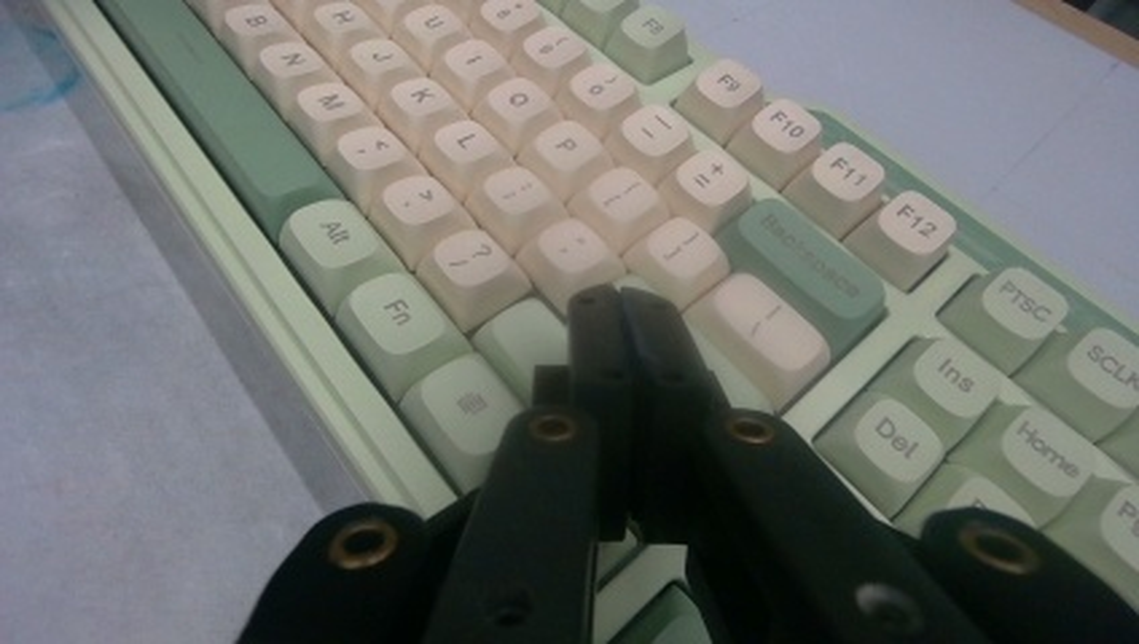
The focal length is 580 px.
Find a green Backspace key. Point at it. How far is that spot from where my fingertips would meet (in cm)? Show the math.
Where the fingertips would meet: pixel (610, 341), depth ≈ 11.0 cm
Green Backspace key: pixel (804, 266), depth ≈ 12.2 cm
Ahead = object depth - fingertip depth = 12.2 - 11.0 = 1.2 cm
Right of the fingertips ≈ 4.2 cm
Down from the fingertips ≈ -1.5 cm
Total distance = sqrt(ahead^2 + right^2 + down^2) = sqrt(1.2^2 + 4.2^2 + (-1.5)^2) = 4.6 cm
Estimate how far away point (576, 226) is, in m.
0.124
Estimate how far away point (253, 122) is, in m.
0.131
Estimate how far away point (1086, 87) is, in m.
0.252
